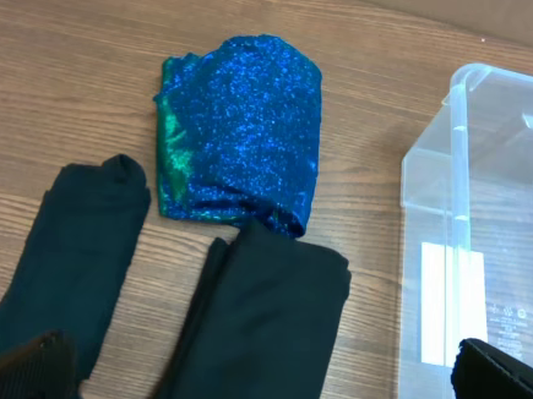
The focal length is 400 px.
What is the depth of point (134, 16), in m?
0.485
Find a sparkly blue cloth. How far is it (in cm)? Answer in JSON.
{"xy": [238, 100], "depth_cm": 37.9}
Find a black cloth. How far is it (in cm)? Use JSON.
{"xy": [243, 377], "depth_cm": 31.9}
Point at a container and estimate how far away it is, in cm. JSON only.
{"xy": [528, 159], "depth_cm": 43.7}
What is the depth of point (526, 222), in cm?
46.5
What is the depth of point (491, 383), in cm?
7.9
